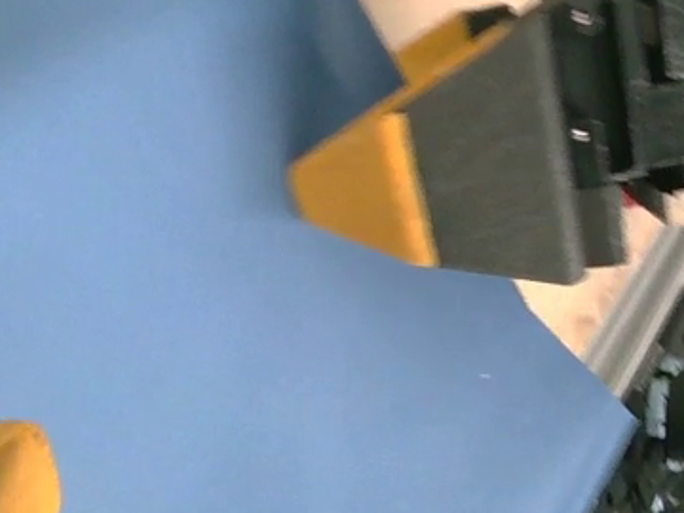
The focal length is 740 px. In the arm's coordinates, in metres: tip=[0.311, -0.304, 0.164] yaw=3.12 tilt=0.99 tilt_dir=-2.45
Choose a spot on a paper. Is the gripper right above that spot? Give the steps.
Paper: pixel (86, 105)
Where the gripper would land: (89, 376)
Offset right in the image ≈ -0.005 m
Offset up in the image ≈ 0.056 m
Image right, in the arm's axes = (cos(yaw), sin(yaw)) = (cos(3.12), sin(3.12)) = (-1.000, 0.022)
Image up, in the arm's axes = (-sin(yaw), cos(yaw)) = (-0.022, -1.000)
Move = offset right · image right + offset up · image up = -0.005 · (-1.000, 0.022) + 0.056 · (-0.022, -1.000) = (0.004, -0.056) m
Goal = tip + move = (0.311, -0.304) + (0.004, -0.056) = (0.315, -0.360) m
Length of the move = √(0.004² + (-0.056)²) = 0.056 m
Lined up (within 0.02 m)? 0.056 ≥ 0.02, so no
